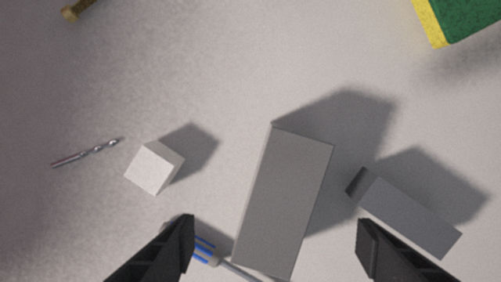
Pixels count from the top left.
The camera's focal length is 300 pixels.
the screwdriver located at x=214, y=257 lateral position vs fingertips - left: 1.7 inches
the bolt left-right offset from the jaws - left: 5.9 inches
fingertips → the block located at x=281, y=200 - 3.1 inches
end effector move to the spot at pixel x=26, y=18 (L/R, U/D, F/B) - left: 7.7 inches, then up: 4.3 inches, then forward: 5.7 inches
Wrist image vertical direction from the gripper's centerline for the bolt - up
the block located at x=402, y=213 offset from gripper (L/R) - right: 3.8 inches
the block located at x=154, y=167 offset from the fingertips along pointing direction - 4.1 inches
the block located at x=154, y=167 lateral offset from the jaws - left: 3.3 inches
